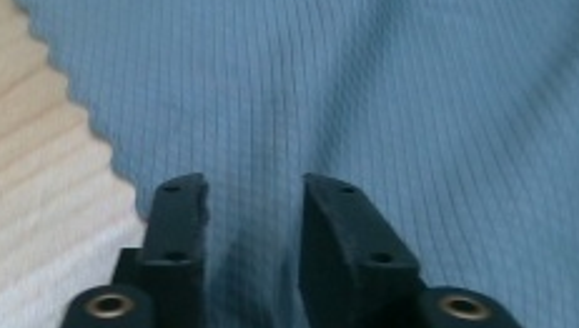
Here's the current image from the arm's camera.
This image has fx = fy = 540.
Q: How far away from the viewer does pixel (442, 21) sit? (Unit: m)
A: 0.168
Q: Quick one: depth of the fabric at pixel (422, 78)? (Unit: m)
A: 0.156
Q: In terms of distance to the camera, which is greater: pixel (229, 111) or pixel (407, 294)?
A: pixel (229, 111)
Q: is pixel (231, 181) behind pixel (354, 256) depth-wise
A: yes
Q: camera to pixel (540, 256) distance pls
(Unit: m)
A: 0.129
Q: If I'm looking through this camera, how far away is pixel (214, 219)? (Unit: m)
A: 0.109
